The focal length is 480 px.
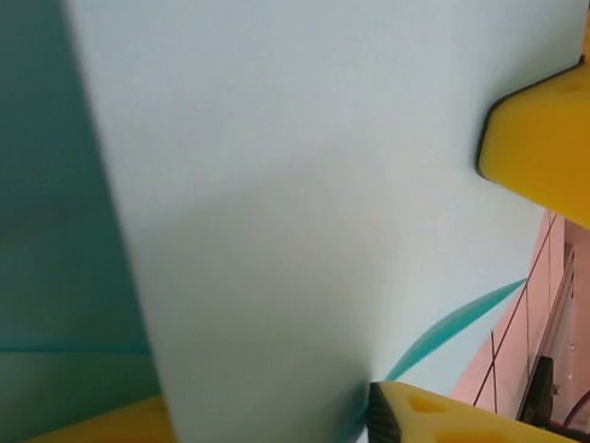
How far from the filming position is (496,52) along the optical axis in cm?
8.3

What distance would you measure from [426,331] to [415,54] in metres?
0.061

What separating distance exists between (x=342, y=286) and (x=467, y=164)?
0.038 meters

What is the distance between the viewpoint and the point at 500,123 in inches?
3.49

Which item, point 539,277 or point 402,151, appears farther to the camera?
point 539,277

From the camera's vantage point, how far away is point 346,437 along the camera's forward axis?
0.091 metres

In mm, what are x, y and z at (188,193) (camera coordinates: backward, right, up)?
(-52, -12, 3)

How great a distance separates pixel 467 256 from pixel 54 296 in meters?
0.085

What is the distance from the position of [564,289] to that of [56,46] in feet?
2.026

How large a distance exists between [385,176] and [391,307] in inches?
1.07

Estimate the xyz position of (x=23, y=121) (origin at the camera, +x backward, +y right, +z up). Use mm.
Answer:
(-67, -39, 14)

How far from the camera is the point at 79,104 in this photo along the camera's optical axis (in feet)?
0.239

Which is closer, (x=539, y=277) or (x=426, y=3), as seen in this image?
(x=426, y=3)

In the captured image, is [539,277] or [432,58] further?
[539,277]

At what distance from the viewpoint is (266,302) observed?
0.211ft

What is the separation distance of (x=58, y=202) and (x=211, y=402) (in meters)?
0.038

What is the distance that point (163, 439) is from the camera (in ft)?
0.222

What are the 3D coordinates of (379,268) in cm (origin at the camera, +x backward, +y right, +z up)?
(-8.4, 1.5, -0.8)

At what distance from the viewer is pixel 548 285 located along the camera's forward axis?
1.537ft

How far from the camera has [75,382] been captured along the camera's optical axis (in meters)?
0.076

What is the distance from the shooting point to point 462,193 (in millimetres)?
97
